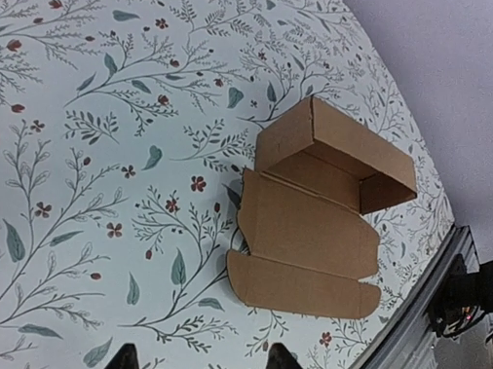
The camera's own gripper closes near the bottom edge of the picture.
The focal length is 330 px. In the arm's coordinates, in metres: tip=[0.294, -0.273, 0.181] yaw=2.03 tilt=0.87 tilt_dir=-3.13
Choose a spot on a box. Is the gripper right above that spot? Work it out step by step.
Box: pixel (325, 171)
Spot straight below the gripper: (101, 318)
Offset right in the picture ~ 0.257 m
Offset up in the picture ~ 0.168 m
Picture right, in the arm's axes = (cos(yaw), sin(yaw)) = (cos(2.03), sin(2.03)) = (-0.443, 0.896)
Picture up, in the arm's axes = (-sin(yaw), cos(yaw)) = (-0.896, -0.443)
Move = offset right * picture right + offset up * picture up = 0.257 * (-0.443, 0.896) + 0.168 * (-0.896, -0.443) = (-0.264, 0.156) m
Target = tip + move = (0.294, -0.273) + (-0.264, 0.156) = (0.030, -0.117) m
Distance to move = sqrt((-0.264)**2 + 0.156**2) = 0.307 m
Lined up (within 0.02 m)? 0.307 >= 0.02, so no
